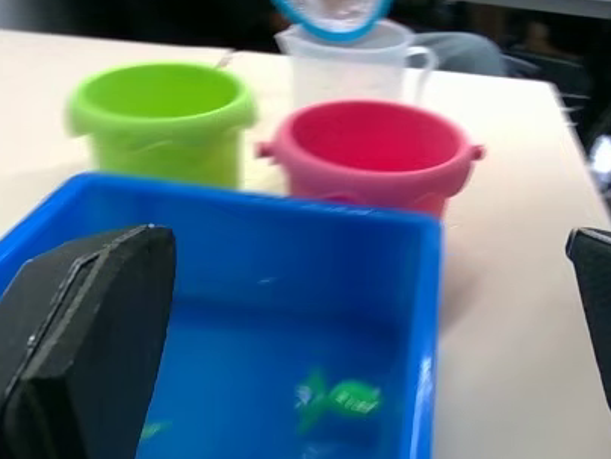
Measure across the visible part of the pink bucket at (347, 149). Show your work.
True size: about 10.9 cm
Opposite edges: (276, 139), (470, 168)
Size in pixels = sqrt((470 - 276)^2 + (168 - 139)^2) = 196 px
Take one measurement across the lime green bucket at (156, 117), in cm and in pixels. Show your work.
True size: about 10.3 cm
Opposite edges: (68, 105), (243, 130)
Size in pixels = sqrt((243 - 68)^2 + (130 - 105)^2) = 177 px
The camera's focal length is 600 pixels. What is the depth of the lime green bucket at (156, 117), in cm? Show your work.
Depth = focal length * true size / size in pixels = 600 * 10.3 / 177 = 34.9 cm
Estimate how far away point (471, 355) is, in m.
0.33
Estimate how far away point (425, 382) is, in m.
0.22
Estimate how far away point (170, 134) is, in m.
0.34
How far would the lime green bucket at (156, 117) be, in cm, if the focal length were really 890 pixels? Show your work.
Depth = focal length * true size / size in pixels = 890 * 10.3 / 177 = 51.8 cm
